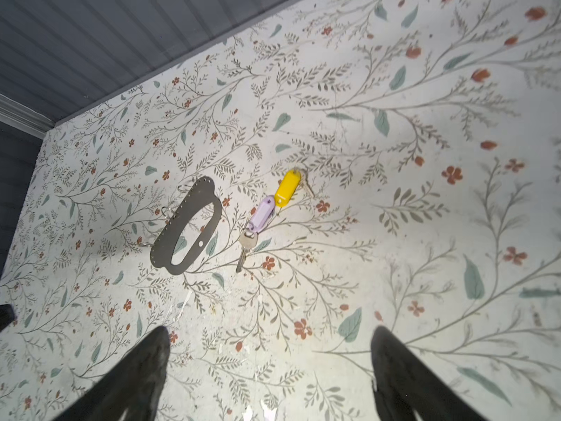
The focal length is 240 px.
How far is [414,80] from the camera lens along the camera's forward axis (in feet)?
0.901

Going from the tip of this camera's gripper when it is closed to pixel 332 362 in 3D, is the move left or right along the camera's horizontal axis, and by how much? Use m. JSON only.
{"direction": "right", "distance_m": 0.053}

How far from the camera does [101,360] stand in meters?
0.349

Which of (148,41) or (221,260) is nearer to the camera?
(221,260)

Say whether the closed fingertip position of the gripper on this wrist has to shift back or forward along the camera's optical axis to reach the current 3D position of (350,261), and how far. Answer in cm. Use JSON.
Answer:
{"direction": "forward", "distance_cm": 15.6}

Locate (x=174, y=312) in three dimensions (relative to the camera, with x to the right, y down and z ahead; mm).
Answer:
(-146, 131, 320)

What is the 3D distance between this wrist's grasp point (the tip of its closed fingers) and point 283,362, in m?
0.185

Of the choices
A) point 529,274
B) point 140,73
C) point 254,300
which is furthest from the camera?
point 140,73

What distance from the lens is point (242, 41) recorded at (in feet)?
1.343

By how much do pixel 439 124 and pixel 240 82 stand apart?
11.56 inches

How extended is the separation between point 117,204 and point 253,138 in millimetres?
291

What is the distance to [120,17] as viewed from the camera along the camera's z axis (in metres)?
0.431

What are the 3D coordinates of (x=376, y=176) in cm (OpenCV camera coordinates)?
(10.5, -3.5, 26.4)

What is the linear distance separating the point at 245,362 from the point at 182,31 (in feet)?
1.818

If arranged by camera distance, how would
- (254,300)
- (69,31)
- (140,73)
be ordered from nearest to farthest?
(254,300) → (69,31) → (140,73)

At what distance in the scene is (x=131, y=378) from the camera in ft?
0.230

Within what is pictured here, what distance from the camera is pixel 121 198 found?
1.413ft

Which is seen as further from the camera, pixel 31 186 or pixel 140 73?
pixel 31 186

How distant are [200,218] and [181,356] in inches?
6.69

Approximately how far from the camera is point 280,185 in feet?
0.989

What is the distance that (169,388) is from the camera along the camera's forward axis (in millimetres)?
294

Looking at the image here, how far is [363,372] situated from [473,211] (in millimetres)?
172

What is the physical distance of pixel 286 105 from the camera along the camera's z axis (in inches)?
13.26

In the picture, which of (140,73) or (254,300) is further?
(140,73)

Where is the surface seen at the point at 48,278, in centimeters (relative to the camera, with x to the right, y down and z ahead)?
(-46.6, 12.8, 45.8)

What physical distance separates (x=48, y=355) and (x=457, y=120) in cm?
68.4

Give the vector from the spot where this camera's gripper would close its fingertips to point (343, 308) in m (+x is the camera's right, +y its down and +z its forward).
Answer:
(0.066, 0.043, 0.147)
